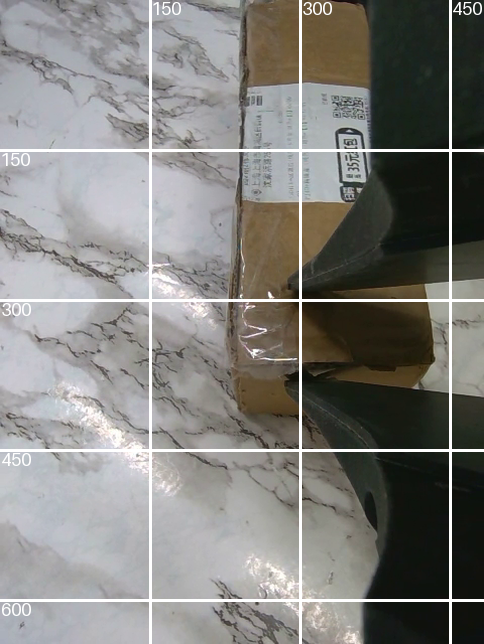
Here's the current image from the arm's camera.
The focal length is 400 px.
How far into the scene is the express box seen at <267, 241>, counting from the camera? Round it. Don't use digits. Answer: six inches
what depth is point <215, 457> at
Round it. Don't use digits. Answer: seven inches
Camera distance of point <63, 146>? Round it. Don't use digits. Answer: eleven inches
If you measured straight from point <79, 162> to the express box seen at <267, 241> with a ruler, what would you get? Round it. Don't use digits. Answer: seven inches
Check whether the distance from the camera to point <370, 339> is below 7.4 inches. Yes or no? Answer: yes
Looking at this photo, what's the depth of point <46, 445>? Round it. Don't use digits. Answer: seven inches
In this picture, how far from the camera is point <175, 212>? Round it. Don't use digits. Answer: ten inches
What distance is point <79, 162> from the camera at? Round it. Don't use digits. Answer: eleven inches
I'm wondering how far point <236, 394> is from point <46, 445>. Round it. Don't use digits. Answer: four inches
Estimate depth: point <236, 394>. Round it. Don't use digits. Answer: seven inches
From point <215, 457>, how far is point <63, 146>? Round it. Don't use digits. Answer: nine inches
